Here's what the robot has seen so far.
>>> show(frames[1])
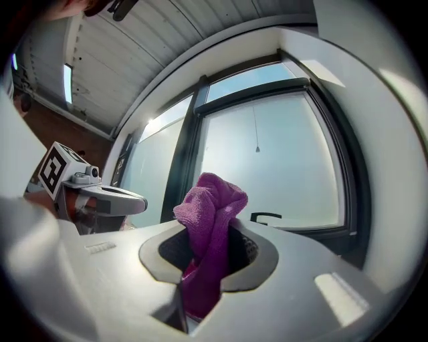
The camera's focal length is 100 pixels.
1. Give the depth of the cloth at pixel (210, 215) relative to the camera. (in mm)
approximately 84 mm
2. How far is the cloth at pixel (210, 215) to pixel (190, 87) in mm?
approximately 1640 mm
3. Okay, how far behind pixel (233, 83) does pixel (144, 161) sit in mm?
approximately 297 mm
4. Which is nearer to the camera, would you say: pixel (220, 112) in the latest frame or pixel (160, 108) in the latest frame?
pixel (220, 112) in the latest frame
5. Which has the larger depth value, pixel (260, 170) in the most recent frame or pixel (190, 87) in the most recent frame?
pixel (190, 87) in the most recent frame
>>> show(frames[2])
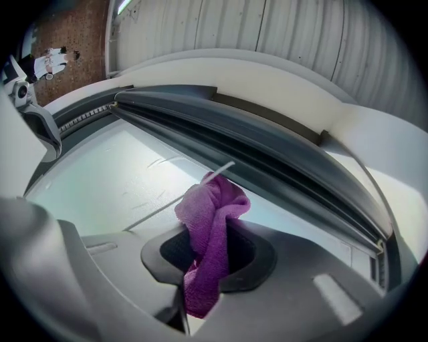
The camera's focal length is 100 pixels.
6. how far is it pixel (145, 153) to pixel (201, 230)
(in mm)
approximately 215 mm
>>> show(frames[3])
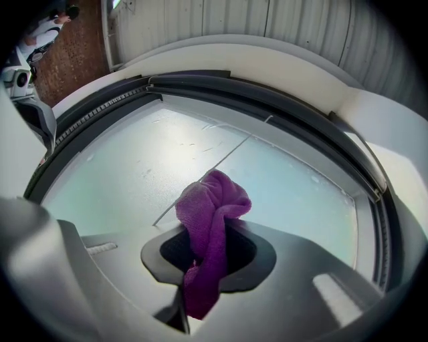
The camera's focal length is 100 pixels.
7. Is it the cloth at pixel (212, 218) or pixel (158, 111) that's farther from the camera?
pixel (158, 111)
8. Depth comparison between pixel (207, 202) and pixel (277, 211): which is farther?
pixel (277, 211)
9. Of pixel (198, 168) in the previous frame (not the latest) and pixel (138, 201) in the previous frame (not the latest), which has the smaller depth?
pixel (138, 201) in the previous frame (not the latest)
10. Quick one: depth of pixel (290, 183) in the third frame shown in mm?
approximately 169 mm
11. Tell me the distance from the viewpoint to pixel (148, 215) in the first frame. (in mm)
approximately 832 mm
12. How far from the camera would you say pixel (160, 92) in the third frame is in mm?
approximately 258 mm
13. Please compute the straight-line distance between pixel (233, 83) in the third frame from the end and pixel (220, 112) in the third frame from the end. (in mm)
approximately 533 mm
